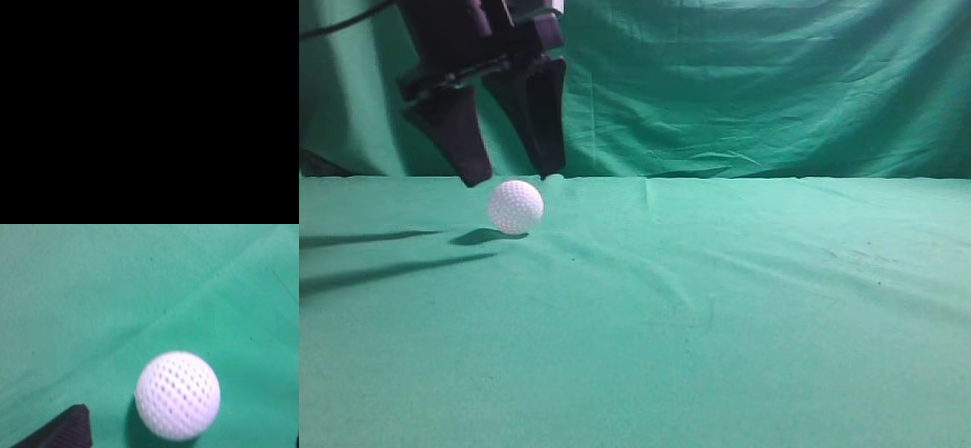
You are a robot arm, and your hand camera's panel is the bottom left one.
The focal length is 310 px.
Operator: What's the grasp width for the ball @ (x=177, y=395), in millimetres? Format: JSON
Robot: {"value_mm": 39}
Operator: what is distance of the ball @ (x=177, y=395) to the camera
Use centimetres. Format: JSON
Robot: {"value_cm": 12.9}
